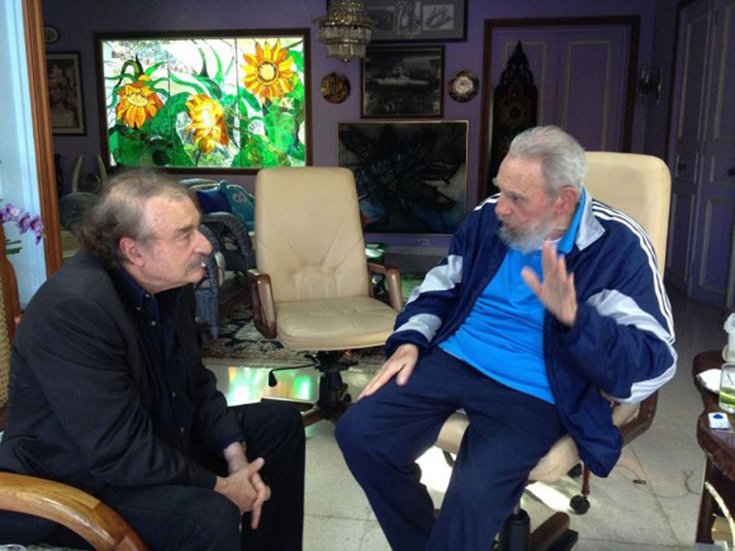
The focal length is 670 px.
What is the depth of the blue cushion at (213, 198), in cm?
543.4
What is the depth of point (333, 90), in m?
6.56
